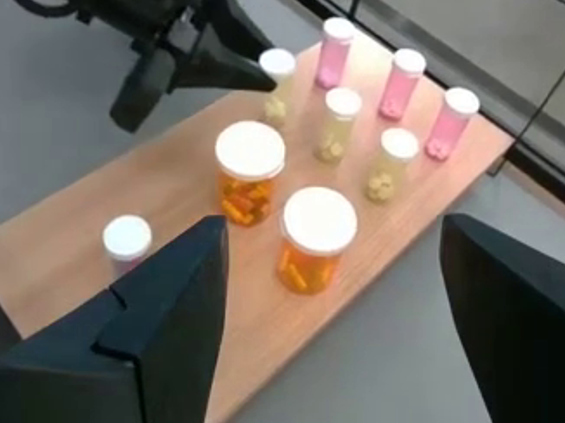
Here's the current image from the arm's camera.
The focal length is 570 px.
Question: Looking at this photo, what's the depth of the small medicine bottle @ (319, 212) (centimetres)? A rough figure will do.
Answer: approximately 34cm

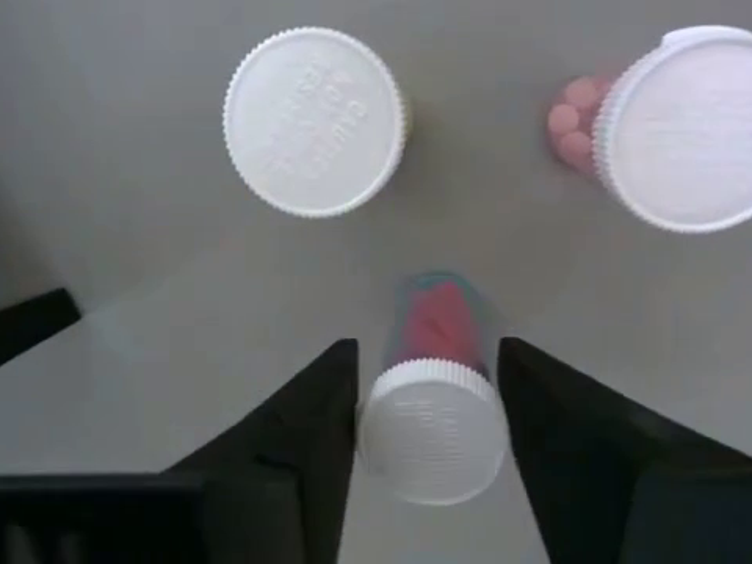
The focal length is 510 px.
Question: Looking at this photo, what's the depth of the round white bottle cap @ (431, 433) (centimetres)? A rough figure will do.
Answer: approximately 8cm

